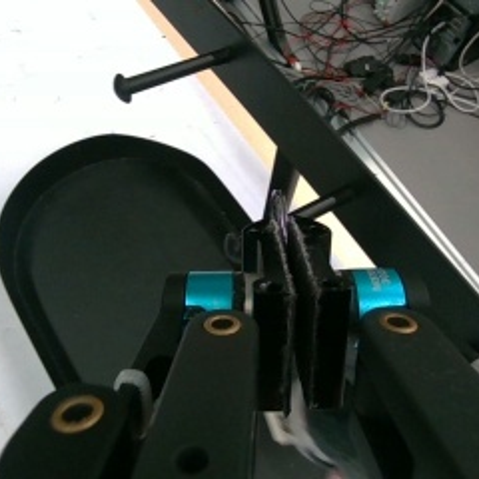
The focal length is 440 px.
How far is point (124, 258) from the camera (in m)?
0.304
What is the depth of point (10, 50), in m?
0.383
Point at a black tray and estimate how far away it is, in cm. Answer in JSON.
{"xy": [120, 212], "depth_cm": 31.9}
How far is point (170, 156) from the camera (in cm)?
31.8
